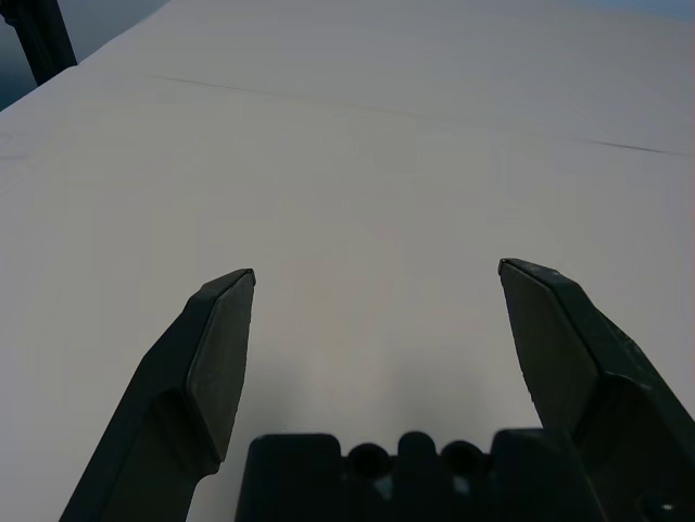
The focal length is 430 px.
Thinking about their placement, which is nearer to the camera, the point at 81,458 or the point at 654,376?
the point at 654,376

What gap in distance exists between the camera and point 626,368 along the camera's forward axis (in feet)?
0.24

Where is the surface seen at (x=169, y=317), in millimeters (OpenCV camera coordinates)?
(-83, 25, 199)

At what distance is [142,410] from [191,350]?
15 mm

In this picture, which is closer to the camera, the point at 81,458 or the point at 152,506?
the point at 152,506

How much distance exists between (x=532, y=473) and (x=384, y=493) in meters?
0.02

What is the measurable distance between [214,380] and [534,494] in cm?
6.3

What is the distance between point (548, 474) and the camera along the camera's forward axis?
0.196 feet

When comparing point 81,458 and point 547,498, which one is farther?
point 81,458

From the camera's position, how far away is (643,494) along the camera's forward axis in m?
0.07

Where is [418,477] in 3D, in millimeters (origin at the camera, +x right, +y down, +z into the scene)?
(10, 30, 60)

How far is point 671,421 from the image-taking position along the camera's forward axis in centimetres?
6.5

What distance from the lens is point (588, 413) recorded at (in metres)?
0.08

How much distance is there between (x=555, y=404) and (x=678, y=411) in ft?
0.08

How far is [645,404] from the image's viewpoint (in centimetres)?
6.9

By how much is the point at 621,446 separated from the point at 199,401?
7.6cm

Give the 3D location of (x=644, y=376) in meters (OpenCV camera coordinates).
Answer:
(0.051, 0.020, 0.073)

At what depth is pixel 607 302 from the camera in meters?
0.24

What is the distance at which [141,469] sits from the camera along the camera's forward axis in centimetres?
6.8

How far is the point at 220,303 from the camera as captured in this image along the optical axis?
3.91 inches
